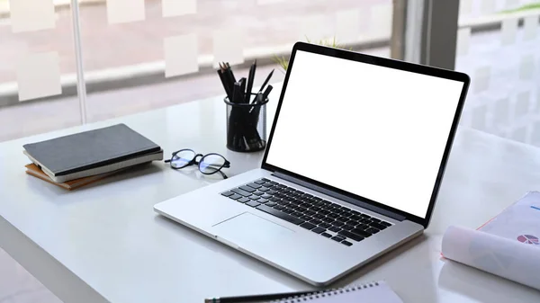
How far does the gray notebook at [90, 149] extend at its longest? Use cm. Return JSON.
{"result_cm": 23}
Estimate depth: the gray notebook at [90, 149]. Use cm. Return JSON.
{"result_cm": 196}
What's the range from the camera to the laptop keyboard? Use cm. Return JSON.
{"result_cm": 174}
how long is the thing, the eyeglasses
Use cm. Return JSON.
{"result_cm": 12}
